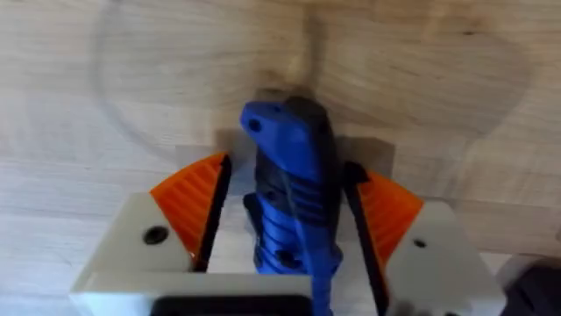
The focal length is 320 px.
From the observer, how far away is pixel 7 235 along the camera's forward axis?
230mm

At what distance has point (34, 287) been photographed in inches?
10.11

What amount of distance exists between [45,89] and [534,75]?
0.27 meters

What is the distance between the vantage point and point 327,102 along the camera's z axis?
182 millimetres

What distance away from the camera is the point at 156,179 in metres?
0.21

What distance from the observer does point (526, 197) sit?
21.4 cm

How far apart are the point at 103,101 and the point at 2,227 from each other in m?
0.14

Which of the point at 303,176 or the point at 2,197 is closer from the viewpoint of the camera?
the point at 303,176

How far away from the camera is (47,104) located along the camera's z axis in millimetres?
183

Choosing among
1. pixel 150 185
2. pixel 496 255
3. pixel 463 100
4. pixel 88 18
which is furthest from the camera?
pixel 496 255

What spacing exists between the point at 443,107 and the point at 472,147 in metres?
0.03

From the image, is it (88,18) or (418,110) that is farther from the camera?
(418,110)

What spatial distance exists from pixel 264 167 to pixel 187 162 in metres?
0.06

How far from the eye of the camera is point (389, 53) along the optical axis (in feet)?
0.56

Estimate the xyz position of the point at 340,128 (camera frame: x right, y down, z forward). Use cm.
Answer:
(3.3, -1.5, 18.9)

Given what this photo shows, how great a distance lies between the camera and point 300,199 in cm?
17.3

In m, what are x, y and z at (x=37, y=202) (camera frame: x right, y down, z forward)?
(-0.167, 0.033, 0.216)

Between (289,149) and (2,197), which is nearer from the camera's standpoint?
(289,149)

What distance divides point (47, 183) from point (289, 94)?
0.17 m

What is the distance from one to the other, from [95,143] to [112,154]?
0.038 ft

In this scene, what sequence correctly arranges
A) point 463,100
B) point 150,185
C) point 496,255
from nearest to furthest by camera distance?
point 463,100 < point 150,185 < point 496,255

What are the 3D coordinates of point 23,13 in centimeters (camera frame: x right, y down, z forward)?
(-13.0, -7.0, 15.9)

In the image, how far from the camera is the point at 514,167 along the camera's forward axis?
20.2 cm
